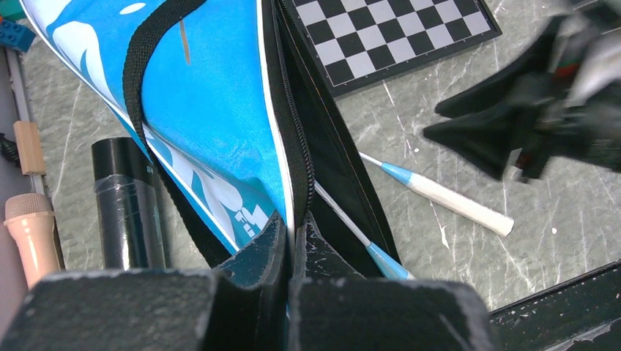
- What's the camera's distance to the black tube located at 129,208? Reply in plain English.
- The z-distance from the camera to the black tube located at 129,208 is 14.7 inches.
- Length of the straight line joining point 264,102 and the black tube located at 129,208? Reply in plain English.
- Measured point to point, point 264,102 and the black tube located at 129,208 are 12.3 inches apart.
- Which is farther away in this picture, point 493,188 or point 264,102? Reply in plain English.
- Comparing point 264,102 and point 493,188, the more distant object is point 493,188.
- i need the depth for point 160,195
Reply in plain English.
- Looking through the camera, point 160,195 is about 17.2 inches away.
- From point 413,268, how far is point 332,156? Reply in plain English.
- In the real scene, point 413,268 and point 332,156 are separated by 10.5 inches, point to point.
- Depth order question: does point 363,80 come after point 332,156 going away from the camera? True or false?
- true
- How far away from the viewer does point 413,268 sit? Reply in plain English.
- In this image, the depth of point 413,268 is roughly 17.7 inches.
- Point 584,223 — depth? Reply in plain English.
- Seen from the camera, point 584,223 lies at a depth of 19.2 inches.
